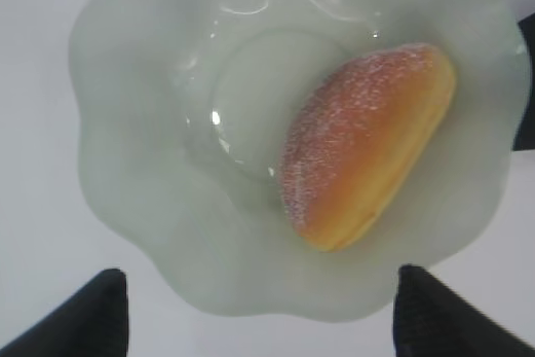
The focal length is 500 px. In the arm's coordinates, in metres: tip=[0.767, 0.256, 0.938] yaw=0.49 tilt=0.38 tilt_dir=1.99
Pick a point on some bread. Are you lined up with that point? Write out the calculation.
Bread: at (357, 138)
Going straight down, the gripper lands at: (249, 228)
Error right in the picture ≈ 0.048 m
Error up in the picture ≈ 0.047 m
Picture right, in the arm's axes = (cos(yaw), sin(yaw)) = (cos(0.49), sin(0.49)) = (0.882, 0.471)
Picture up, in the arm's axes = (-sin(yaw), cos(yaw)) = (-0.471, 0.882)
Move = error right · picture right + error up · picture up = 0.048 · (0.882, 0.471) + 0.047 · (-0.471, 0.882) = (0.020, 0.064) m
New position = tip + move = (0.767, 0.256) + (0.020, 0.064) = (0.787, 0.320) m
Length of the move = √(0.020² + 0.064²) = 0.067 m
Lined up (within 0.02 m)? 0.067 ≥ 0.02, so no
